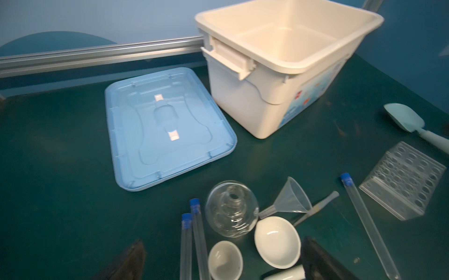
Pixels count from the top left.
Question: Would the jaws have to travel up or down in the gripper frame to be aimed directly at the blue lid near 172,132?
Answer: Down

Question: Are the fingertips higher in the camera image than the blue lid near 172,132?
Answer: No

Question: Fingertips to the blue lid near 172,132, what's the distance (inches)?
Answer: About 11.2 inches

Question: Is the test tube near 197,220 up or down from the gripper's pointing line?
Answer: Down

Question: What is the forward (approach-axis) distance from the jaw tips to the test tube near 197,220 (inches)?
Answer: About 4.6 inches

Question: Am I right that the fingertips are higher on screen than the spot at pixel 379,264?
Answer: Yes

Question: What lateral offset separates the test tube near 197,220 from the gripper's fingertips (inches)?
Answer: 1.4 inches left

